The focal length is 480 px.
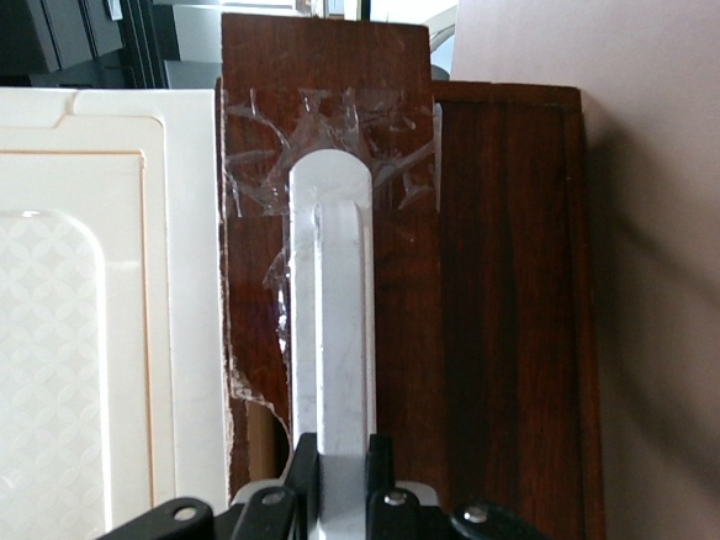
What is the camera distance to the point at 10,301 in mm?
255

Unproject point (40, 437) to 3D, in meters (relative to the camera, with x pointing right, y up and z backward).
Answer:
(-0.168, -0.088, -0.253)

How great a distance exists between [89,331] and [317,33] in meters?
0.193

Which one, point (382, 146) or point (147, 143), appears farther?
point (147, 143)

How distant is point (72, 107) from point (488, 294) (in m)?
0.246

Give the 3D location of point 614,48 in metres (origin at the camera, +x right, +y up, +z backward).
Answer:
(0.135, 0.117, -0.251)

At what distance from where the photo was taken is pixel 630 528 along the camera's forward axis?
9.91 inches

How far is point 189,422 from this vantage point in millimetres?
259

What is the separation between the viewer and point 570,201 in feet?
0.911

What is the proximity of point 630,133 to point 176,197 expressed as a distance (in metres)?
0.241

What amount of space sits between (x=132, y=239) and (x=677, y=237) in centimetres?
27.1

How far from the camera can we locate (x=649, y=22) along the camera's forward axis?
0.742 feet

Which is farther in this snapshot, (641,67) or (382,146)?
(641,67)

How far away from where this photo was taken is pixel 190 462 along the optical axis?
259 mm

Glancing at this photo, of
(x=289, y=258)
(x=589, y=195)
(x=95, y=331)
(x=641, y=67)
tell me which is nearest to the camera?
(x=289, y=258)

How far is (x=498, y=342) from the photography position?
267 millimetres

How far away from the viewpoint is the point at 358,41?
0.180 meters

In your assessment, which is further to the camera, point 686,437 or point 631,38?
point 631,38

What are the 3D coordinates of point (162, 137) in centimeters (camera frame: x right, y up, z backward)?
(-10.7, 7.1, -26.3)

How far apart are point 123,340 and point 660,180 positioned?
283mm

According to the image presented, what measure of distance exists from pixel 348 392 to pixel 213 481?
0.163 metres

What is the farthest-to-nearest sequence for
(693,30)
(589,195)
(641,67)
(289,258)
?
(589,195), (641,67), (693,30), (289,258)

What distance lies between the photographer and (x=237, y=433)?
0.251 meters
